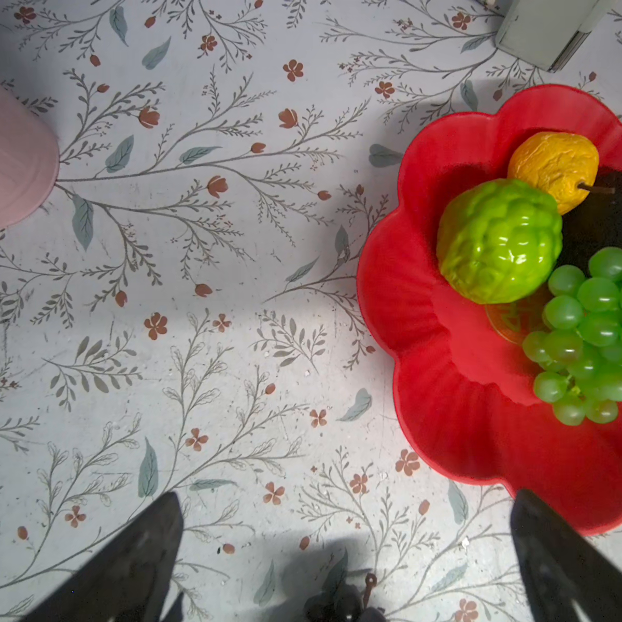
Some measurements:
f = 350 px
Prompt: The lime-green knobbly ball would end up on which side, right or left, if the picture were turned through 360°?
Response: right

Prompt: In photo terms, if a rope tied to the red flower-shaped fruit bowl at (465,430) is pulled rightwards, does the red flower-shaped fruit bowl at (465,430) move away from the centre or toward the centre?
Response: away from the centre

